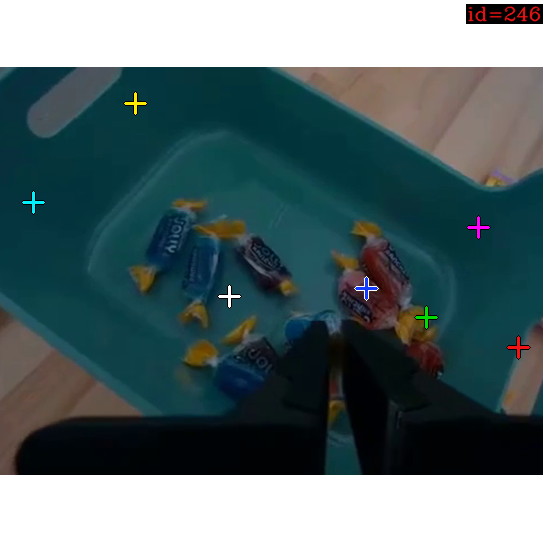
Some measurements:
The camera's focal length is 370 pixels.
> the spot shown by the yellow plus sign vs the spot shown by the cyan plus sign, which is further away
the spot shown by the yellow plus sign
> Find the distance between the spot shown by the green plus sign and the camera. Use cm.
17.3 centimetres
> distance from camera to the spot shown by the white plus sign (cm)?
17.9 centimetres
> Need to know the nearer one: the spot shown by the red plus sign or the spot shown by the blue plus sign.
the spot shown by the red plus sign
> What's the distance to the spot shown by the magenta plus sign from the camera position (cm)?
16.3 centimetres
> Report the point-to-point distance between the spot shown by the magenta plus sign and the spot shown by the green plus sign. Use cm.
4.8 centimetres
